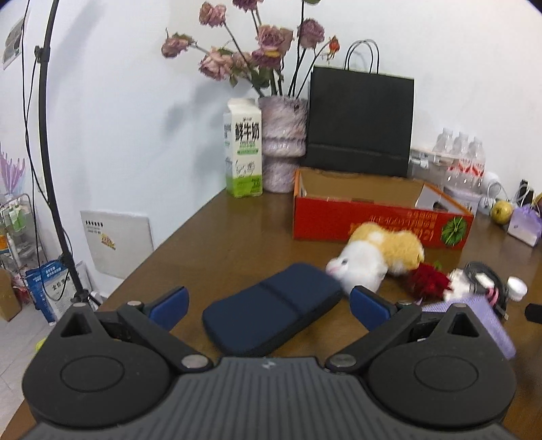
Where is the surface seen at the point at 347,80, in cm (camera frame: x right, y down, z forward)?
(18.2, -34.2, 50.3)

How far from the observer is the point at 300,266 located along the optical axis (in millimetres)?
278

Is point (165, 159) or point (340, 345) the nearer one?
point (340, 345)

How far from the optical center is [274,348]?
0.652 ft

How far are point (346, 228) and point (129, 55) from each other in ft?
2.91

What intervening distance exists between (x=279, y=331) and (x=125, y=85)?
2.991 feet

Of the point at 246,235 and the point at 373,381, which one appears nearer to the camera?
the point at 373,381

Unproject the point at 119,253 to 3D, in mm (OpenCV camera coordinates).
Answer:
(-651, 119, 952)

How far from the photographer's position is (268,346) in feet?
0.62

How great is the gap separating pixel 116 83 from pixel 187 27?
0.33 metres

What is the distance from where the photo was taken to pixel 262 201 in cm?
56.7

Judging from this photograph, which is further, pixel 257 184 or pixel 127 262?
pixel 127 262

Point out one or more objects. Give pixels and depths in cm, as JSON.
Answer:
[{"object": "white-and-tan plush toy", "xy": [376, 255], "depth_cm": 26.6}, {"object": "navy pouch", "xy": [271, 310], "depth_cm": 21.4}, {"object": "red cardboard box", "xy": [333, 218], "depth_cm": 37.4}, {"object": "brown desk", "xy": [220, 244], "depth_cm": 38.0}]

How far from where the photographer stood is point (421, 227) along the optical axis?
14.12 inches

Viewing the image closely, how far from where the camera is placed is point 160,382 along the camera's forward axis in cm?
4.8

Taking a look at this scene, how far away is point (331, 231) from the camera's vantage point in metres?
0.38

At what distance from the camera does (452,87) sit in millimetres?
521

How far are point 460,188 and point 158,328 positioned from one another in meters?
0.78
